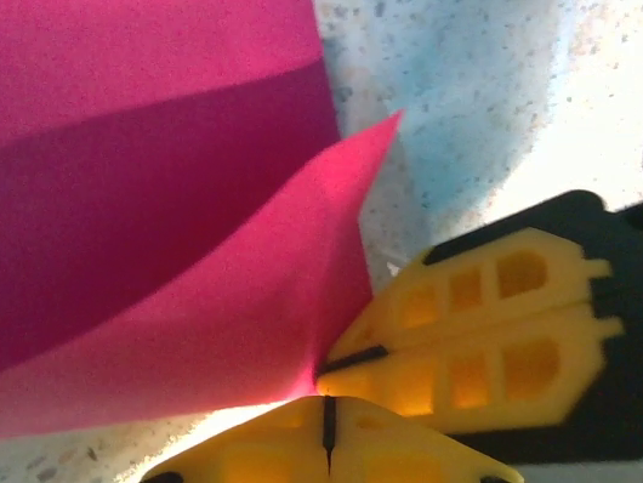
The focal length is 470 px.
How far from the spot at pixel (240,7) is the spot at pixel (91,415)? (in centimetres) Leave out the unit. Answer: 7.1
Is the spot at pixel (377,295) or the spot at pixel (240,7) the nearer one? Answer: spot at pixel (240,7)
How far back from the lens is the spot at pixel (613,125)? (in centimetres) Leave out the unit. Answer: 20.6
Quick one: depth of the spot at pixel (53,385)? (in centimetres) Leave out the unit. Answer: 7.2
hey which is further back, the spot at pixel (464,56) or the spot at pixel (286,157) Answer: spot at pixel (464,56)
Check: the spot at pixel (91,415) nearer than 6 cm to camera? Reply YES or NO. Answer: NO
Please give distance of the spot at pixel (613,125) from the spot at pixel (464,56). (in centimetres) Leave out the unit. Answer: 12.7
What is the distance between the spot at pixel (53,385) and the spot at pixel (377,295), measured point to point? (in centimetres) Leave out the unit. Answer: 7.0
